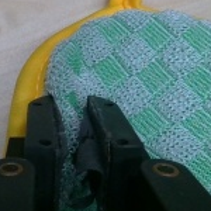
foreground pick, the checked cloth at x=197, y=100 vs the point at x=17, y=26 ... checked cloth at x=197, y=100
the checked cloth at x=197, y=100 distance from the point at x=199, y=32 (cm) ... 2.6
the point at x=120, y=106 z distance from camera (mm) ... 105
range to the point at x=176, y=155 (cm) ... 10.2
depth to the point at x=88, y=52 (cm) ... 11.4
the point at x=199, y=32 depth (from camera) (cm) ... 11.7
